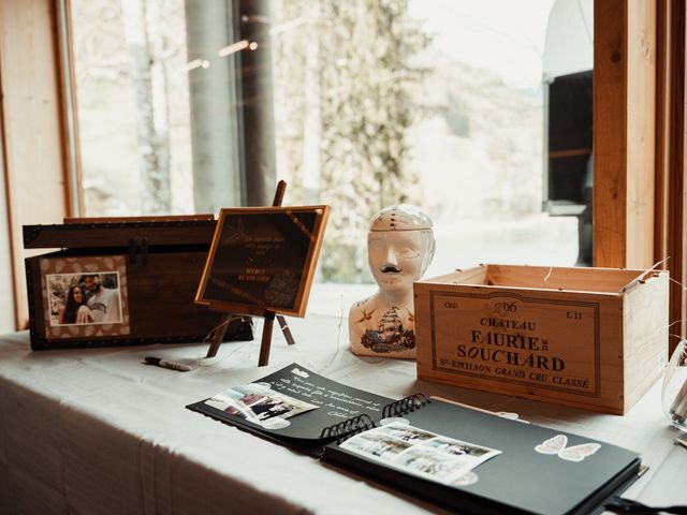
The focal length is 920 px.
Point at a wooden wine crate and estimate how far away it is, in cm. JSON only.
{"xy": [545, 332], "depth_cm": 142.0}
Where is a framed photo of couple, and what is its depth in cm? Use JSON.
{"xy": [85, 296], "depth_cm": 187.7}
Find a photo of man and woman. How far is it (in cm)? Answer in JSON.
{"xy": [420, 452], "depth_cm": 124.1}
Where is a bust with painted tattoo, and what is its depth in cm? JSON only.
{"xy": [394, 282], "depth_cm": 167.3}
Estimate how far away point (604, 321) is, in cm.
136.7
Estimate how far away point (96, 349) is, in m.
1.89
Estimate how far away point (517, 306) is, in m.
1.44
